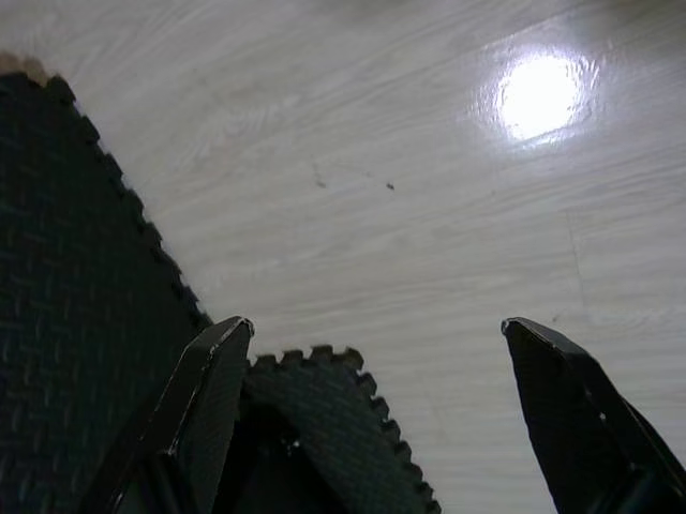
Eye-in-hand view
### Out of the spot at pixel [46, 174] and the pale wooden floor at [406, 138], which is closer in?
The pale wooden floor at [406, 138].

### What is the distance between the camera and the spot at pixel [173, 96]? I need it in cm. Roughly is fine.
52 cm.

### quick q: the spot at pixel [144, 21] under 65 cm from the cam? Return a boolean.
True

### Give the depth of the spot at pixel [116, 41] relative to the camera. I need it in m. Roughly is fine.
0.50 m.

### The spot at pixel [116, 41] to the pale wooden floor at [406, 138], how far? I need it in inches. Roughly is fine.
14 in.

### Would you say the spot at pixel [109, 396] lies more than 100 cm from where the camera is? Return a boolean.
False

